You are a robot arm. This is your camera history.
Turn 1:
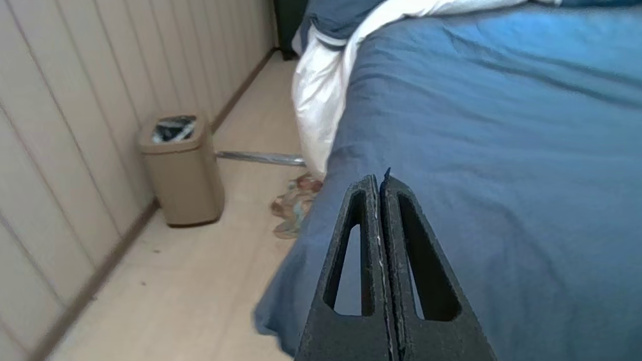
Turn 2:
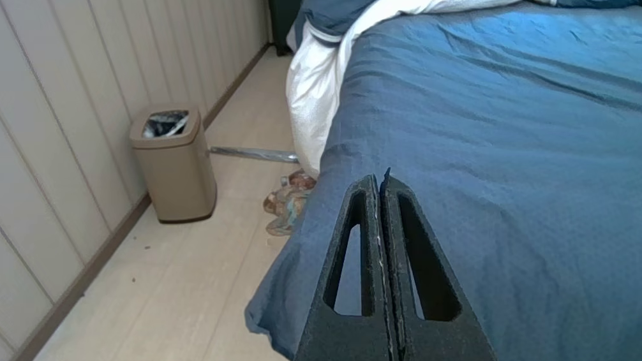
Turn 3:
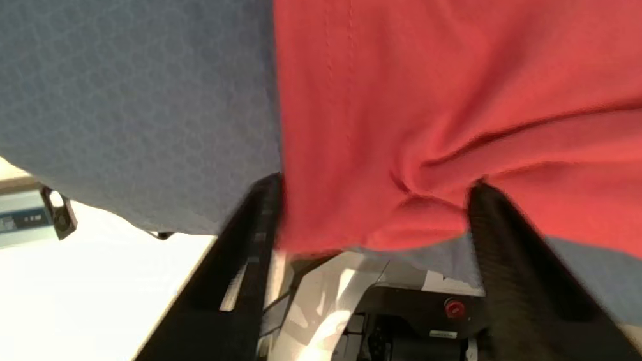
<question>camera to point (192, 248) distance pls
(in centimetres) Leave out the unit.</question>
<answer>73.8</answer>
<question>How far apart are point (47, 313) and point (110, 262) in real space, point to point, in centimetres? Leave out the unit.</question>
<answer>16.8</answer>
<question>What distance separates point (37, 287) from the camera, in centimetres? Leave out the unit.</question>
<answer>74.8</answer>
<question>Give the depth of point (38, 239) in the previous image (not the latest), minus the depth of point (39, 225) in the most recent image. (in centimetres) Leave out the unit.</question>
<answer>12.0</answer>
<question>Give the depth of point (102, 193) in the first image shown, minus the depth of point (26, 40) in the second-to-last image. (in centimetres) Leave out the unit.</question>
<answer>16.7</answer>
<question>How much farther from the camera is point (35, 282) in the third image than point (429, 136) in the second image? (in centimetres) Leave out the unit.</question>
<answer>27.8</answer>
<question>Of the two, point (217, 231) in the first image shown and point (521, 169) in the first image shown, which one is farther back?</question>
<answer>point (217, 231) in the first image shown</answer>
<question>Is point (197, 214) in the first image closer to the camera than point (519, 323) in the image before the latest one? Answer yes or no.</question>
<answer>no</answer>
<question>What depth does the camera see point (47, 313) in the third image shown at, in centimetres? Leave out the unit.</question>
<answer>76.9</answer>
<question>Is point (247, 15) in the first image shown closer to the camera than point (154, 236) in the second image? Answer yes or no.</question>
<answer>no</answer>
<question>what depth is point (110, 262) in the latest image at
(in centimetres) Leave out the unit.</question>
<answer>73.7</answer>
